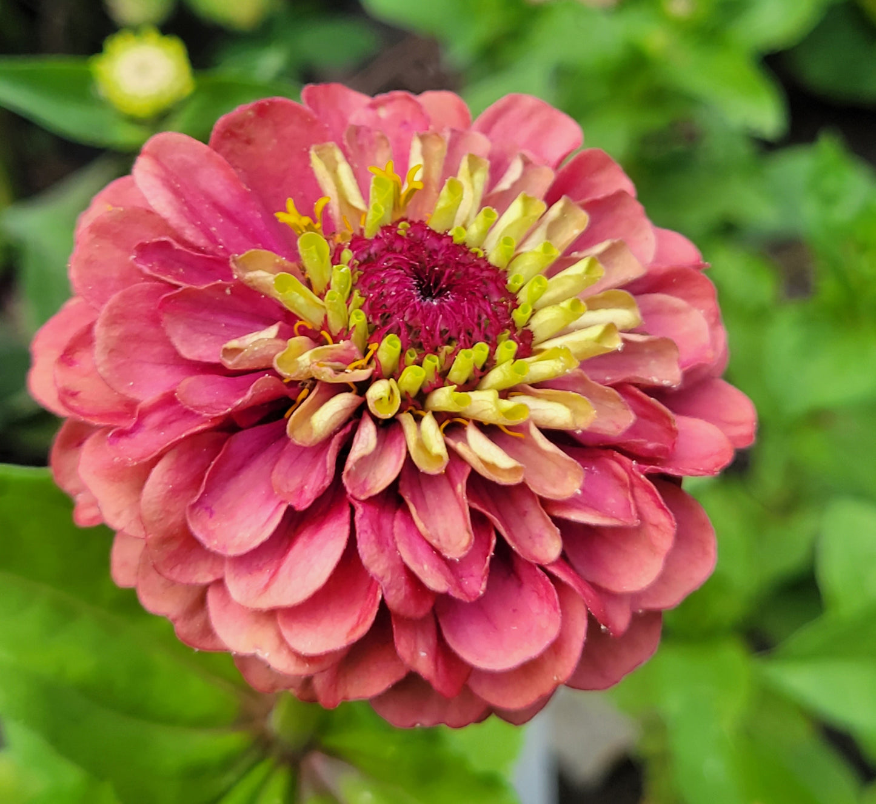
is the zinnia flower at pixel (x=393, y=399) thinner than 100 mm across
Options: Yes | No
Answer:
Yes
What's the biggest dimension of the dark red disc florets at pixel (x=431, y=291)? A rough figure will do.
Answer:
20 mm
Please give distance of the zinnia flower at pixel (x=393, y=399) from the pink petal at pixel (x=203, y=196).
Options: 207 mm | 28 mm | 107 mm | 55 mm
Answer:
28 mm
For this image, determine the depth of the pink petal at pixel (x=203, y=196).
Options: 496 mm | 61 mm | 247 mm | 123 mm
Answer:
123 mm
